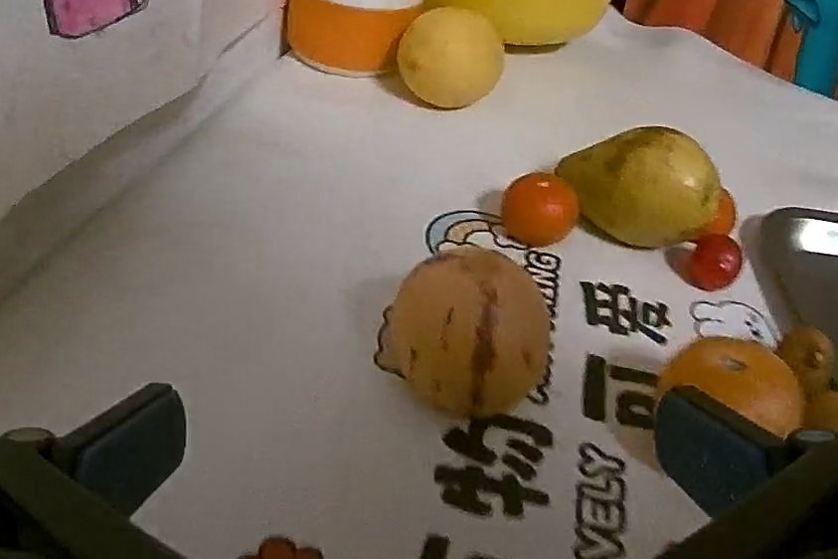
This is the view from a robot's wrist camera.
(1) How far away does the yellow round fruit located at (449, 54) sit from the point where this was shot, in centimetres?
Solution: Its depth is about 38.1 cm.
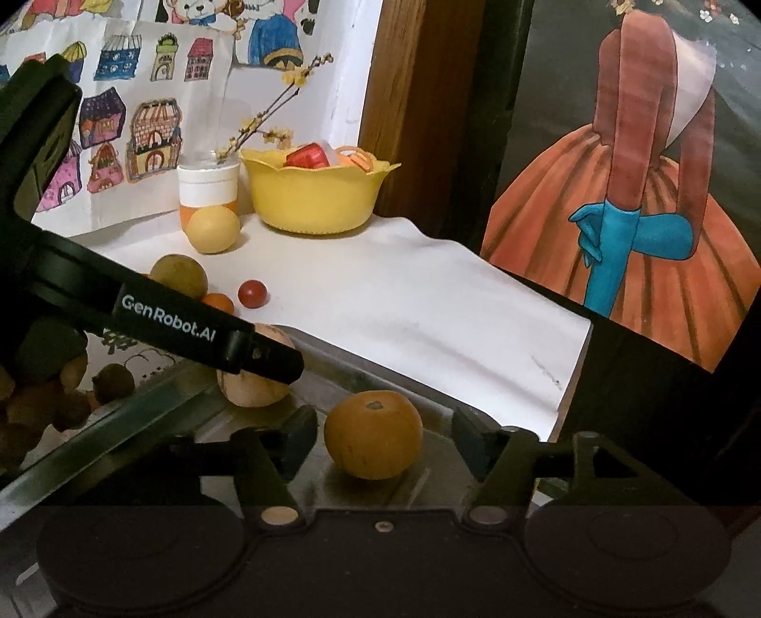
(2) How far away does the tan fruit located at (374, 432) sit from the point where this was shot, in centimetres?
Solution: Its depth is about 15.2 cm.
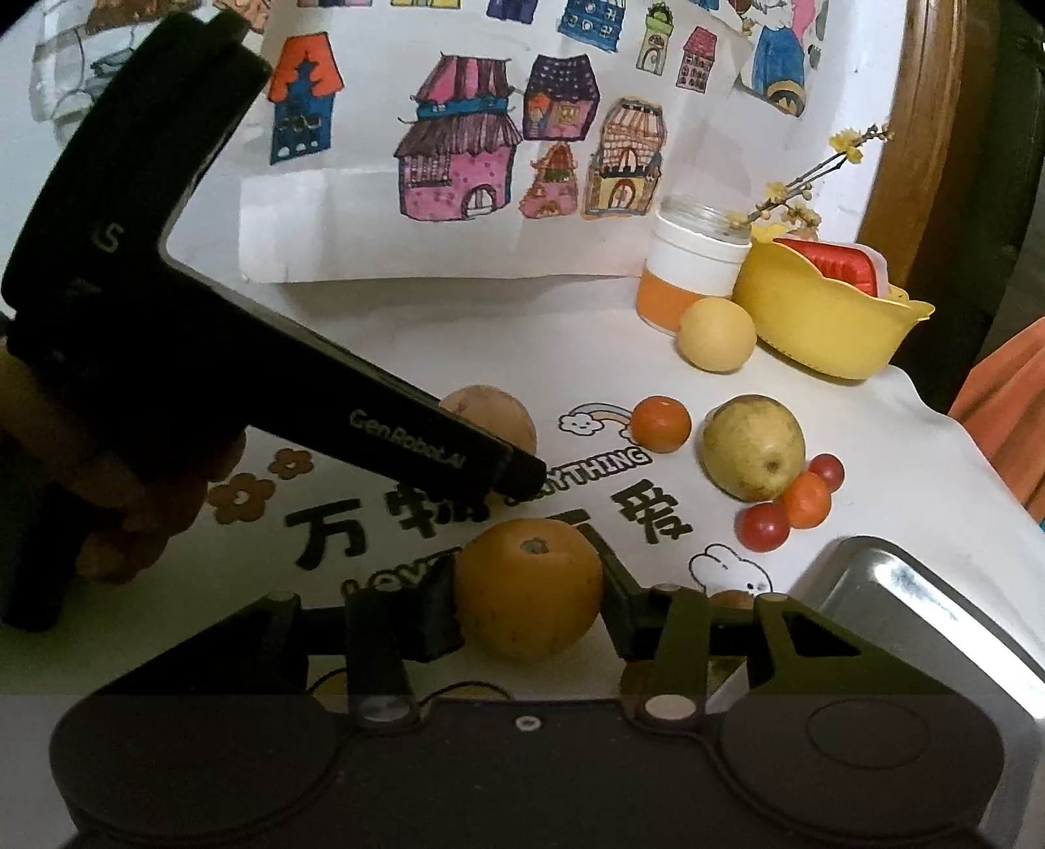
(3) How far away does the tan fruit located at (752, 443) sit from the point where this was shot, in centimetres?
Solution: Its depth is about 21.0 cm.
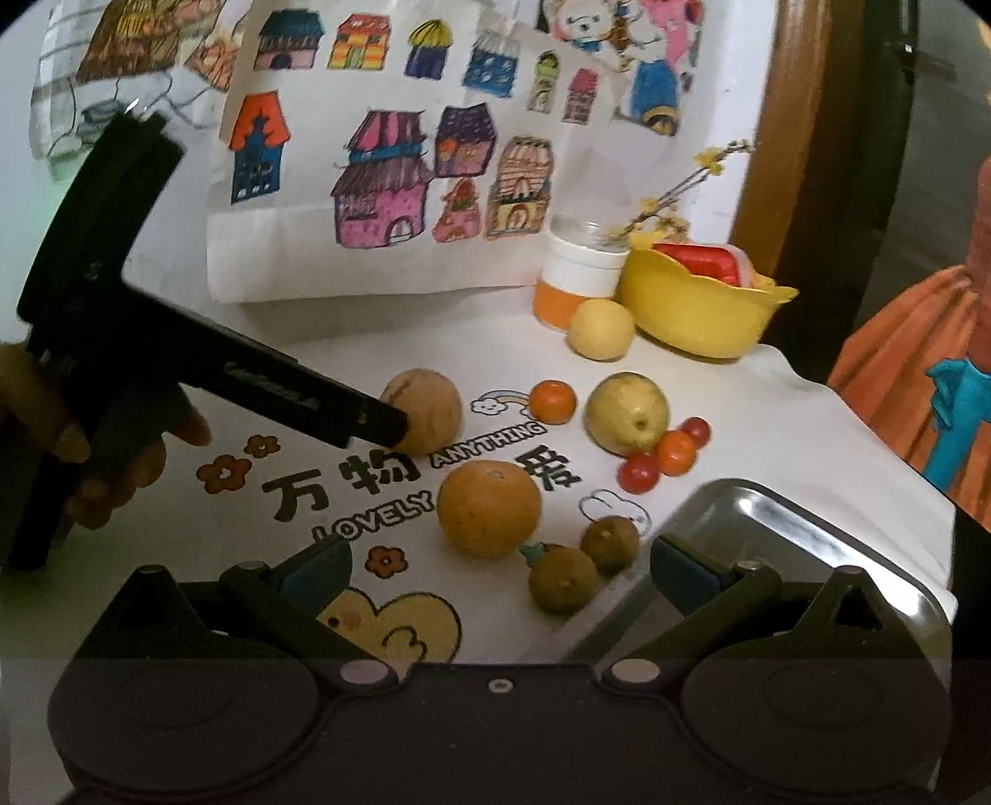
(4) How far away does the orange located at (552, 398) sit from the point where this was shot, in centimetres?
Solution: Its depth is about 30.6 cm.
